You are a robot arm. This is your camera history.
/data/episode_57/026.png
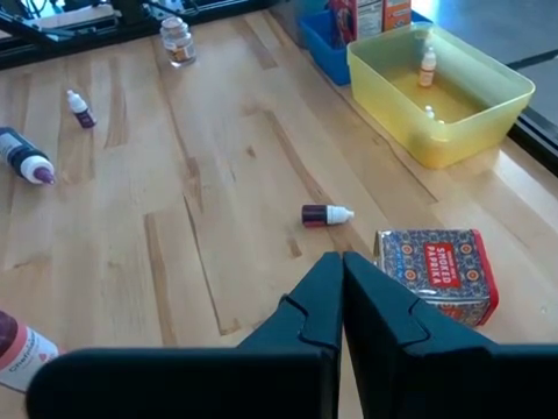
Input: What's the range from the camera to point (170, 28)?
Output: 0.557 meters
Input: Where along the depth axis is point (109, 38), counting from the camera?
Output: 0.650 meters
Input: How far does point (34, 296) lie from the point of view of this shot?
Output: 0.351 meters
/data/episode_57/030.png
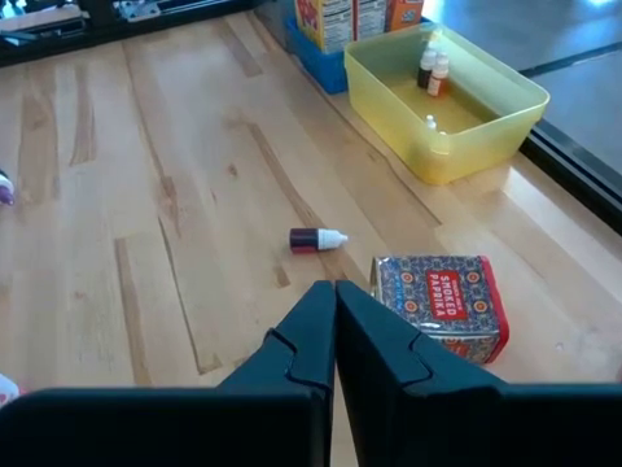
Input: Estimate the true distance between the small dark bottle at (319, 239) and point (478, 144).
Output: 0.164 meters
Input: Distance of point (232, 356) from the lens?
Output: 0.304 meters
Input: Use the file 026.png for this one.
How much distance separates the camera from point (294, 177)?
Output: 0.407 meters
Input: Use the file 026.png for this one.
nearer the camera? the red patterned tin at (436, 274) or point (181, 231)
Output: the red patterned tin at (436, 274)
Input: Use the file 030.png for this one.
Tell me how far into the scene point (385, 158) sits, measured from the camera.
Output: 0.436 meters
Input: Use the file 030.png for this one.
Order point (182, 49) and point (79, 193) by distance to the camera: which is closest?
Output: point (79, 193)
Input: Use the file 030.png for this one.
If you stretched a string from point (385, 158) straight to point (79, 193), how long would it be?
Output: 0.313 meters
